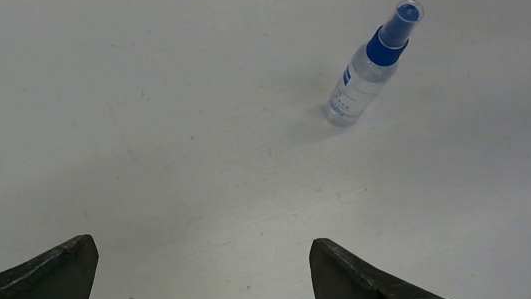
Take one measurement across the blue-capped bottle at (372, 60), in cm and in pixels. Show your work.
Real span ≈ 3.0 cm
Edge pixels: (358, 49), (391, 76)
Apparent span = √((391 − 358)² + (76 − 49)²) = 43 px
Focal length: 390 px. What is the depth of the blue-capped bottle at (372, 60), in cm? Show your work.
Depth = focal length × real span ÷ apparent span = 390 × 3.0 ÷ 43 = 27.2 cm
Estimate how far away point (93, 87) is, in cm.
36.2
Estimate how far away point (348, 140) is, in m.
0.350
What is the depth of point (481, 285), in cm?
32.1
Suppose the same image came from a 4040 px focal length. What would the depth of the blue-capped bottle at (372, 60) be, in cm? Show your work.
Depth = focal length × real span ÷ apparent span = 4040 × 3.0 ÷ 43 = 281.9 cm
